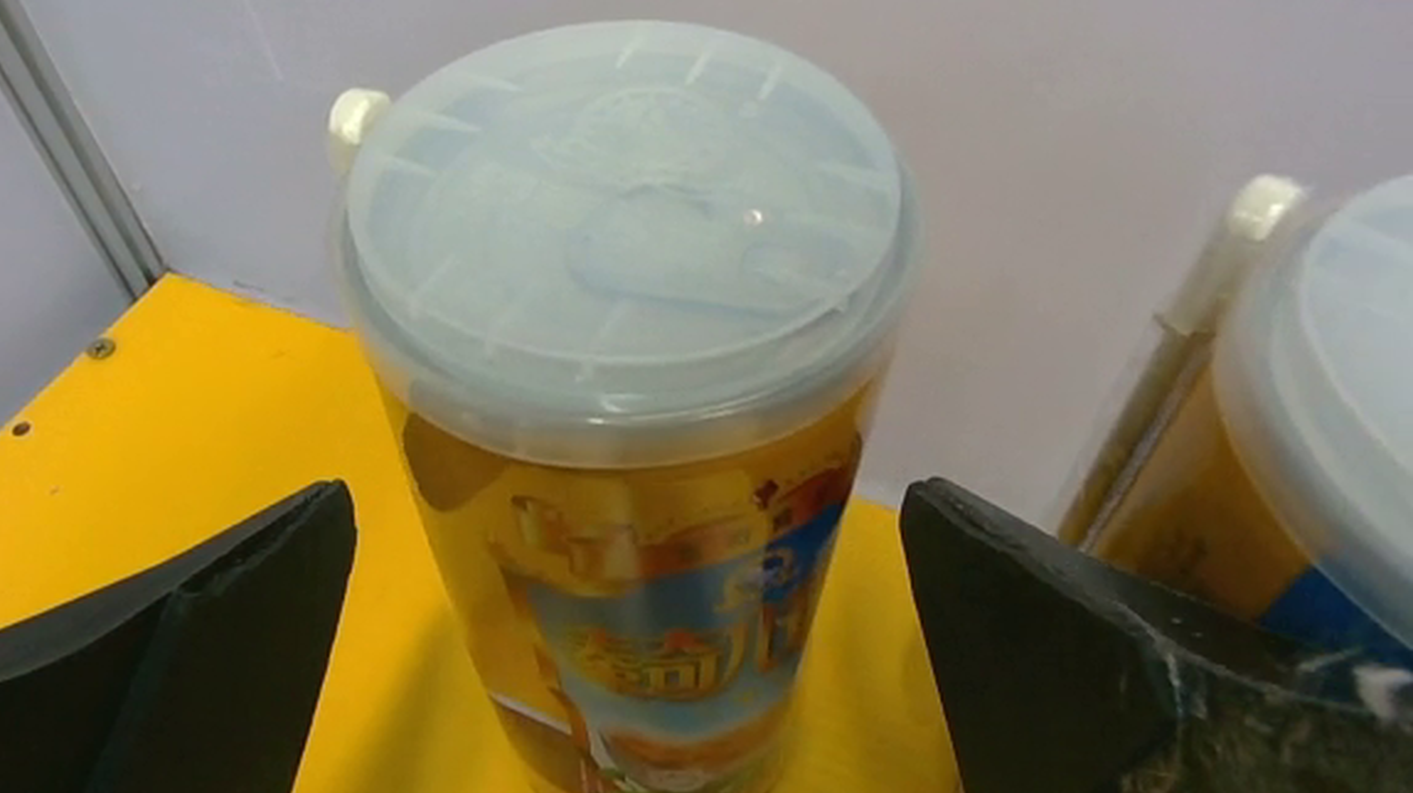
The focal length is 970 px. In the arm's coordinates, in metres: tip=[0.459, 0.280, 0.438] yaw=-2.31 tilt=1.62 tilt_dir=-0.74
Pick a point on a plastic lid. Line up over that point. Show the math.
Plastic lid: pixel (628, 237)
Spot straight below the gripper: (629, 498)
Error right in the picture: about 0.003 m
Error up in the picture: about -0.011 m (as if seen from straight overhead; perspective puts the point's pixel above the landing spot)
Picture right, in the arm's axes = (cos(yaw), sin(yaw)) = (cos(-2.31), sin(-2.31)) = (-0.674, -0.739)
Picture up, in the arm's axes = (-sin(yaw), cos(yaw)) = (0.739, -0.674)
Move = error right * picture right + error up * picture up = 0.003 * (-0.674, -0.739) + (-0.011) * (0.739, -0.674) = (-0.010, 0.005) m
Target = tip + move = (0.459, 0.280) + (-0.010, 0.005) = (0.449, 0.285) m
Length of the move = sqrt((-0.010)^2 + 0.005^2) = 0.011 m
Already lined up (within 0.02 m)? 0.011 < 0.02, so yes
